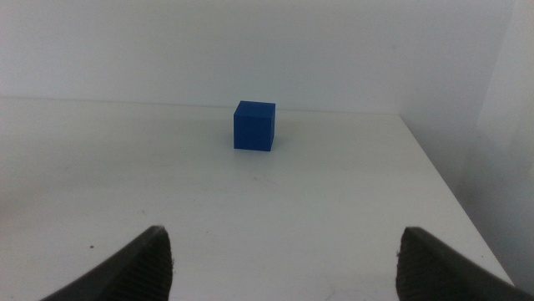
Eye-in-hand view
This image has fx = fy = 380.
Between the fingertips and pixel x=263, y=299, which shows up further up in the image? the fingertips
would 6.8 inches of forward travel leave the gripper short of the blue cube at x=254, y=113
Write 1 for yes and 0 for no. 1
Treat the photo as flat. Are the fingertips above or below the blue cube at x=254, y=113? below
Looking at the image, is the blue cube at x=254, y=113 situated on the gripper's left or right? left
